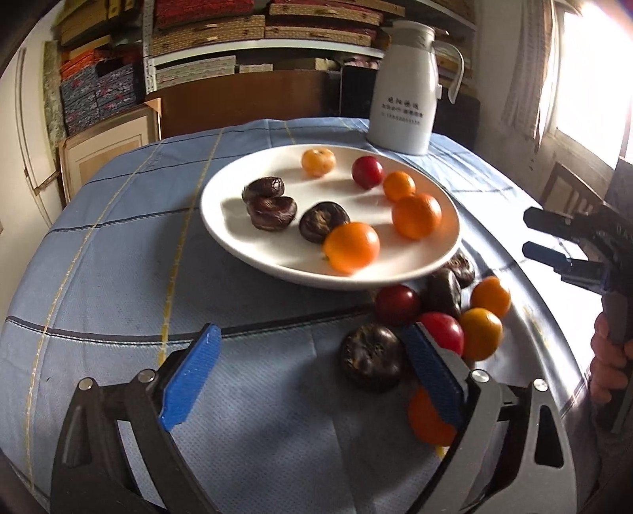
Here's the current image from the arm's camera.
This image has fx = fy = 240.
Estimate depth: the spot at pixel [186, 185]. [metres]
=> 0.296 m.
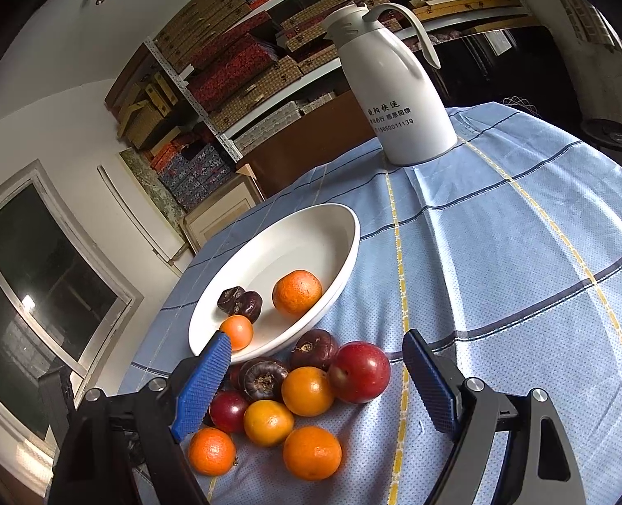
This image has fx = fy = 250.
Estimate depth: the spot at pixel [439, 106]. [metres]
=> 0.323 m.
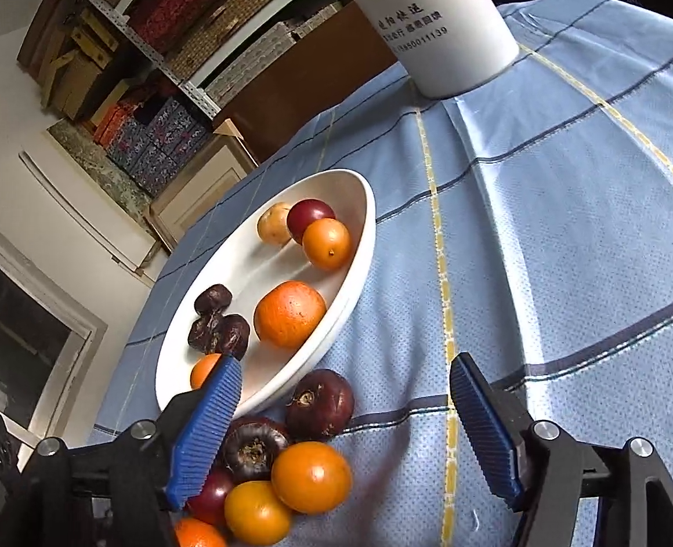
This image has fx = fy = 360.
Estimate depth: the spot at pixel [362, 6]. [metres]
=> 0.317 m.
